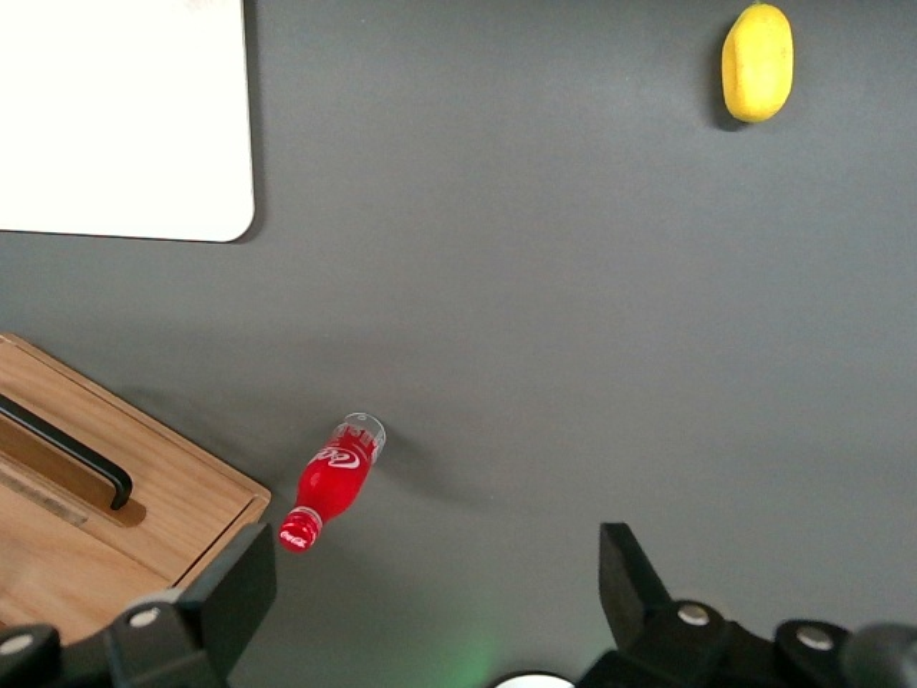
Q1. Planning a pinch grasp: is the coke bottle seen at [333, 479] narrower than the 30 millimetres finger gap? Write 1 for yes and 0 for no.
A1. 0

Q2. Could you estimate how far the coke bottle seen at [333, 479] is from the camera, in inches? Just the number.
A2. 18.5

